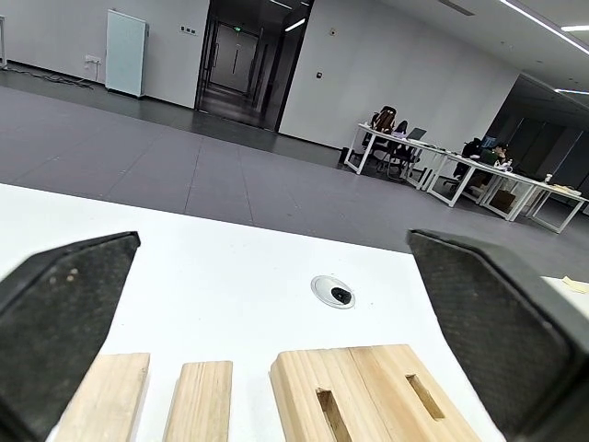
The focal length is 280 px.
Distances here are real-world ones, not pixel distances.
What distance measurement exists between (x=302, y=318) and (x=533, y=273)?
10.82 inches

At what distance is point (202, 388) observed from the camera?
0.19 meters

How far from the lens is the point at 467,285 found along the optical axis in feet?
0.22

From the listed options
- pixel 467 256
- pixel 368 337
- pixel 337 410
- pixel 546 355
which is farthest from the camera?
pixel 368 337

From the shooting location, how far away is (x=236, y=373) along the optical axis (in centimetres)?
22.7

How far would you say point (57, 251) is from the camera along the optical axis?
6.2 centimetres

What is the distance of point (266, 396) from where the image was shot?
217mm

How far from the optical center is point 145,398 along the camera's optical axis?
18.8 centimetres

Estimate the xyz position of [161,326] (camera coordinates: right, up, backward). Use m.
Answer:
(-0.117, -0.084, -0.250)

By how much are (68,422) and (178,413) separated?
6.3 centimetres

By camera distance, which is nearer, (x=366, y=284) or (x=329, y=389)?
(x=329, y=389)

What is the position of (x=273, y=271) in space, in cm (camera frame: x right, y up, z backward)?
(-2.5, -5.3, -37.6)

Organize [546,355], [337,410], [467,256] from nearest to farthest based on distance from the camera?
[546,355] → [467,256] → [337,410]

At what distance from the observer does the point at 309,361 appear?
0.23m

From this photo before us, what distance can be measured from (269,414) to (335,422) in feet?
0.16

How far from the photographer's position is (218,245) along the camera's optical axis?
1.274 feet

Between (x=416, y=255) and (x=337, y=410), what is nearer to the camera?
(x=416, y=255)

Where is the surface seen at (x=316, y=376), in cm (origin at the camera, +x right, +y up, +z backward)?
(1.9, -11.4, -22.1)

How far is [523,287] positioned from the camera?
0.173 ft

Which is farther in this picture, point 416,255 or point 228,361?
point 228,361

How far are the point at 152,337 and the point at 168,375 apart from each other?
4.2 centimetres

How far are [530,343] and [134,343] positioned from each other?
0.833 feet

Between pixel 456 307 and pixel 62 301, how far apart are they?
0.299 feet
